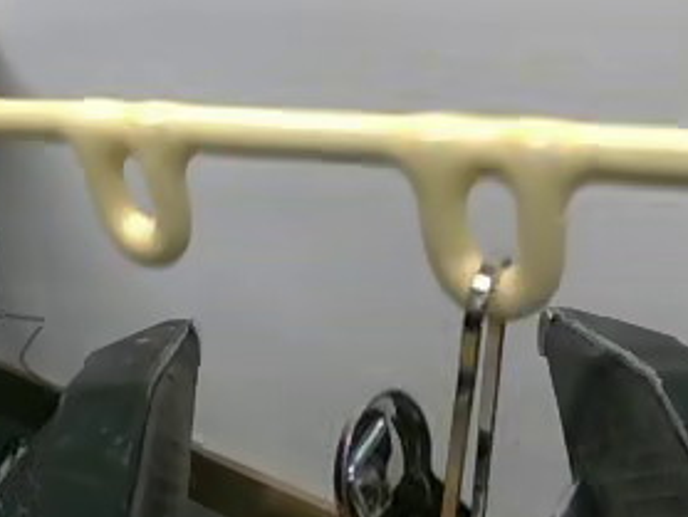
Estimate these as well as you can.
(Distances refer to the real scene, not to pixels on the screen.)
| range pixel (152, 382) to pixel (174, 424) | 0.2 in. |
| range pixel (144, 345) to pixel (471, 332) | 1.2 in. |
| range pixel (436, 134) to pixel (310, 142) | 0.5 in. |
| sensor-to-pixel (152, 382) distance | 3.2 in. |
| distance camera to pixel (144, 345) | 3.6 in. |
